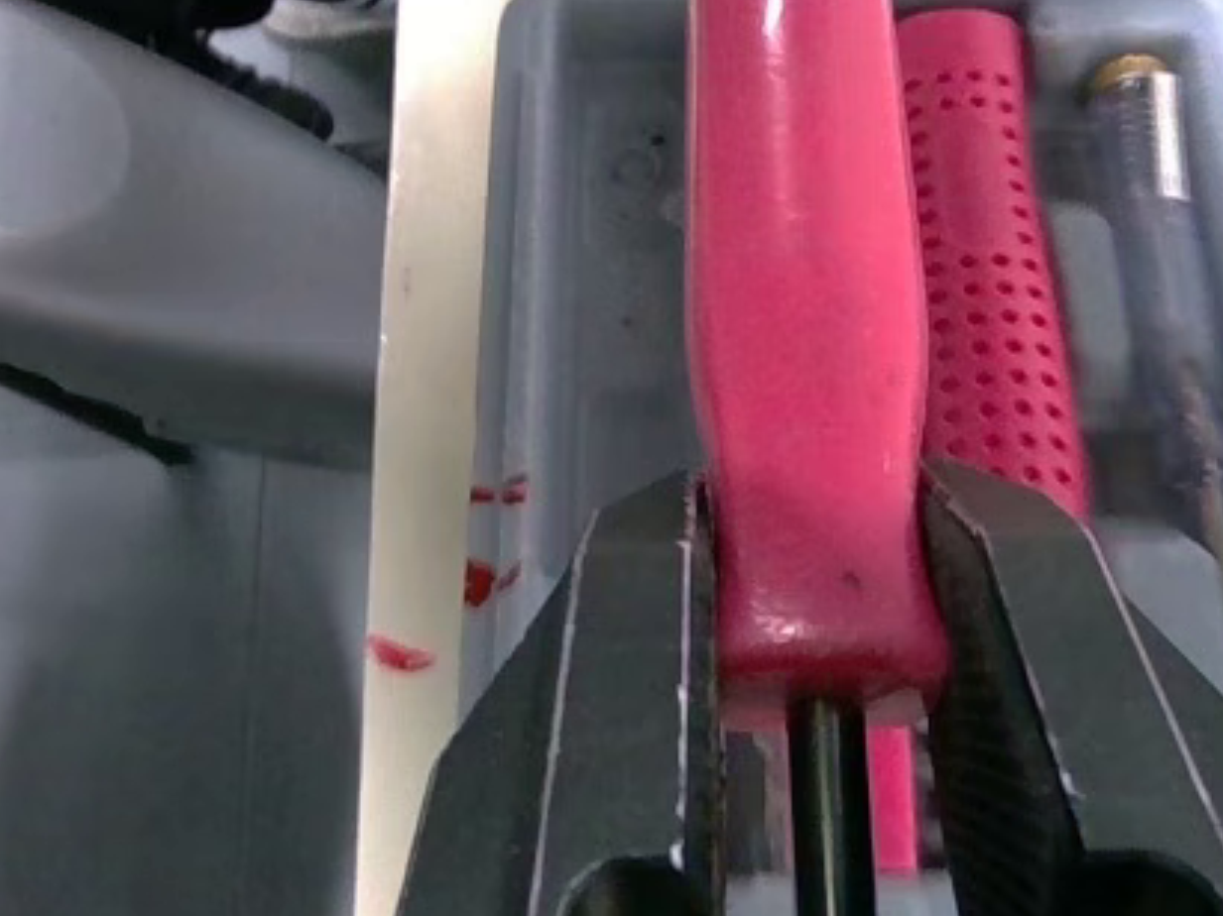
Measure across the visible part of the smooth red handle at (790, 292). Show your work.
Physical size: about 1.9 cm
Edges: (689, 300), (920, 283)
Apparent size = sqrt((920 - 689)^2 + (300 - 283)^2) = 232 px
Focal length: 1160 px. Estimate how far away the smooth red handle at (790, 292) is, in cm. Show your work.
Depth = focal length * physical size / apparent size = 1160 * 1.9 / 232 = 9.5 cm
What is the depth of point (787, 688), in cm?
8.2
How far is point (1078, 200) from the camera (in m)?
0.177
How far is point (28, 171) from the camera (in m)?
0.272
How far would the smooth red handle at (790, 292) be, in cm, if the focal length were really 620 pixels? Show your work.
Depth = focal length * physical size / apparent size = 620 * 1.9 / 232 = 5.1 cm
